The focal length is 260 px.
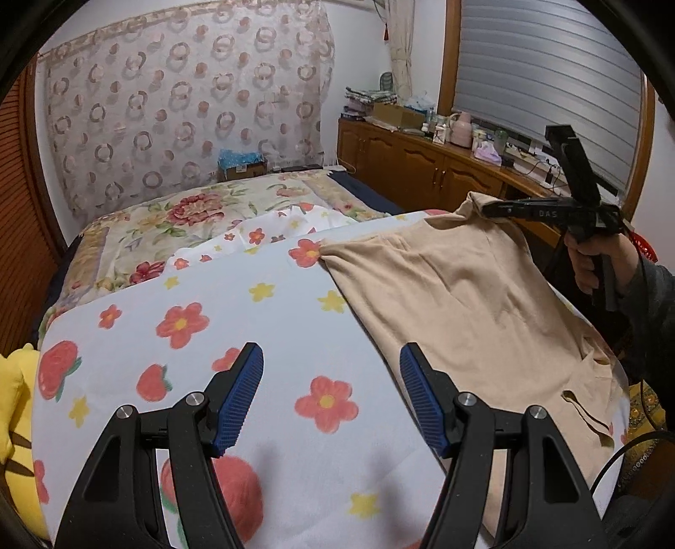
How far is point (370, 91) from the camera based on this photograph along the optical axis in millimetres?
1652

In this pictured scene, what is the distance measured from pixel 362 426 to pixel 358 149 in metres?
2.071

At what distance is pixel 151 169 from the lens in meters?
1.397

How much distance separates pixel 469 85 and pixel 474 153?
65.2 centimetres

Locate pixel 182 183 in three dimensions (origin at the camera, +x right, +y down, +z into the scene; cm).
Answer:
(-108.5, -74.2, 159.7)

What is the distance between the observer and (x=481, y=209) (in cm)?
26.1

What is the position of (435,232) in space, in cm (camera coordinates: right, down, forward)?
(13.5, -6.6, 30.9)

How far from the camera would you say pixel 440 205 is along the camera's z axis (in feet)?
4.486

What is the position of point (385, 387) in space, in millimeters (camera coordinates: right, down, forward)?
(42, 77, 183)

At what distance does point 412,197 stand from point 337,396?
160.2 centimetres

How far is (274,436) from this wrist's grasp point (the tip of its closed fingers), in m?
0.078

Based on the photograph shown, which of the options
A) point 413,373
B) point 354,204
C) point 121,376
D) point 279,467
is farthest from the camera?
point 354,204

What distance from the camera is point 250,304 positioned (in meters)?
0.236

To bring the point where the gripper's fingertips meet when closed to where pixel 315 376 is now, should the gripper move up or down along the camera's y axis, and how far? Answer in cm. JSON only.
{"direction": "down", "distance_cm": 3.4}

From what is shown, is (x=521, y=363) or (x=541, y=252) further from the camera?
(x=541, y=252)

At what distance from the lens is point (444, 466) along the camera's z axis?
13.3 cm

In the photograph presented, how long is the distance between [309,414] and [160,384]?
11.9 cm

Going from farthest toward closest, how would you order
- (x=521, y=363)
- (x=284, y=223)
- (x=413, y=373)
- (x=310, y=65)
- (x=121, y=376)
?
1. (x=310, y=65)
2. (x=284, y=223)
3. (x=521, y=363)
4. (x=121, y=376)
5. (x=413, y=373)

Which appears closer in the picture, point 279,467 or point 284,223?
point 279,467

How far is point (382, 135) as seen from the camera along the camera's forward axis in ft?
5.155

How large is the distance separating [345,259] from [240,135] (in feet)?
5.976

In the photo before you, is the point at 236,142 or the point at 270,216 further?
the point at 236,142

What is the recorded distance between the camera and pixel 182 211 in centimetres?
95.1

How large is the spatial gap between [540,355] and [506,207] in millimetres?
166

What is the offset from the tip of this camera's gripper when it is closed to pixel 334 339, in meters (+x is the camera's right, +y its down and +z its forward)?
(0.004, 0.011, 0.084)

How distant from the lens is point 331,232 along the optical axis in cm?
33.8

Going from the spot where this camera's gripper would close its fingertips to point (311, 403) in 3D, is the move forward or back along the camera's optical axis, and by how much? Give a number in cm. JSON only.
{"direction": "forward", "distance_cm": 4.0}
